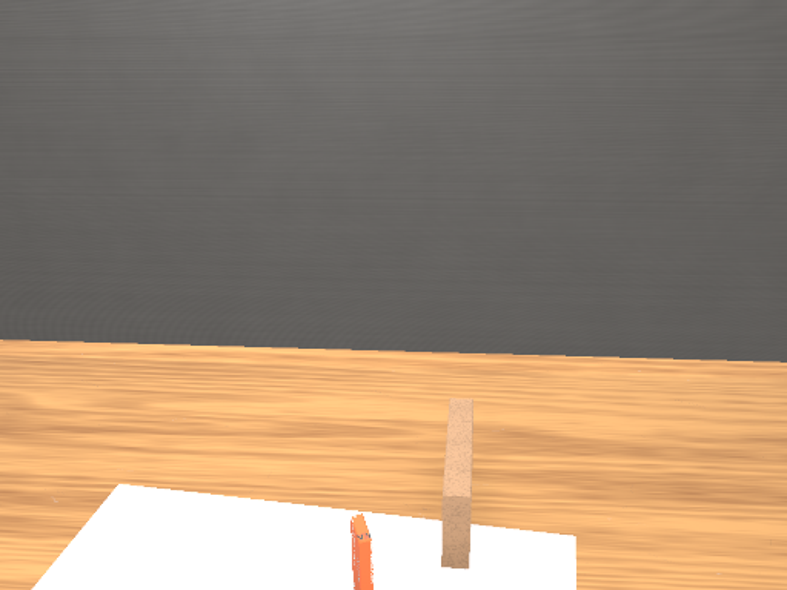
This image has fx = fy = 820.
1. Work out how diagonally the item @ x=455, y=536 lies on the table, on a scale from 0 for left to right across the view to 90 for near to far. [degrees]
About 84°
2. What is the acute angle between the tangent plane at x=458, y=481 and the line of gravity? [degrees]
About 90°
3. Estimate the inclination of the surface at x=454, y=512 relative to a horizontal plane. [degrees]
About 90°
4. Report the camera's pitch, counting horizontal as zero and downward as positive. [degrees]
About 23°
